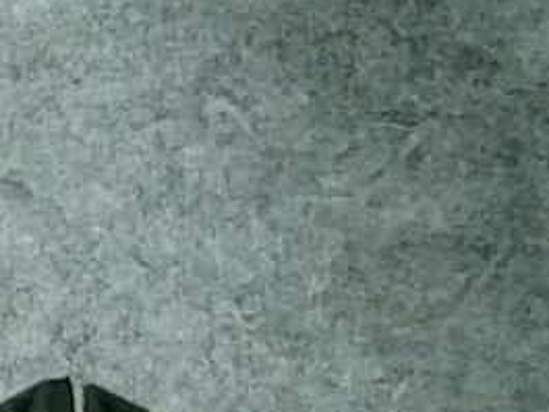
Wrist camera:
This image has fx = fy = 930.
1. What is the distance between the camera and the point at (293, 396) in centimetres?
Its depth is about 26.6 centimeters.
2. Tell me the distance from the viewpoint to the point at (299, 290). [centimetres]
Somewhere near 26.5 centimeters.
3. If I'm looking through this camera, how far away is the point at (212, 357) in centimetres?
About 26.4 centimeters from the camera.
